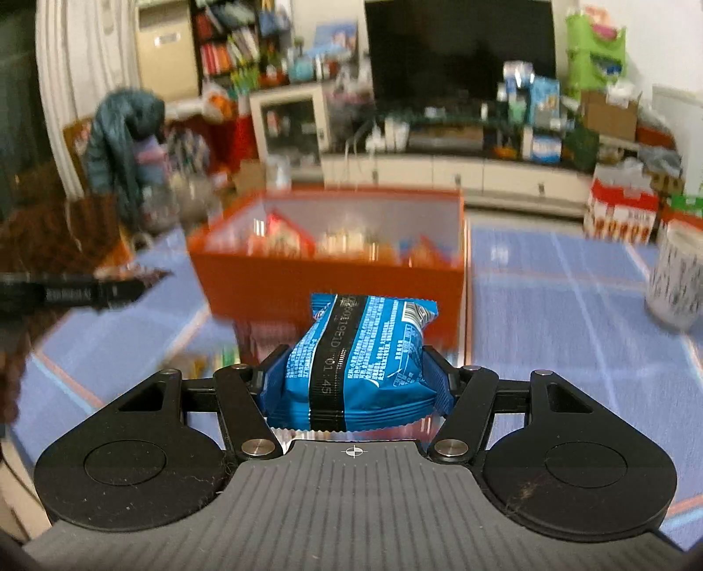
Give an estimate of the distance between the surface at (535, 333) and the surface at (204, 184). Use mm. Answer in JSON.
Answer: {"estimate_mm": 526}
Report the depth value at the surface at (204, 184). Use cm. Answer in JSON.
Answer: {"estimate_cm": 49.0}
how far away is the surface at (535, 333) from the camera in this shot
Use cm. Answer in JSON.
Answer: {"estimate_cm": 31.0}
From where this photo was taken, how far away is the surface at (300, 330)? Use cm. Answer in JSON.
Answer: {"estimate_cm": 33.7}
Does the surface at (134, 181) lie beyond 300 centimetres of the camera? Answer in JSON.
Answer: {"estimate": false}
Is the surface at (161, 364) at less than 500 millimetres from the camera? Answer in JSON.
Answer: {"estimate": true}
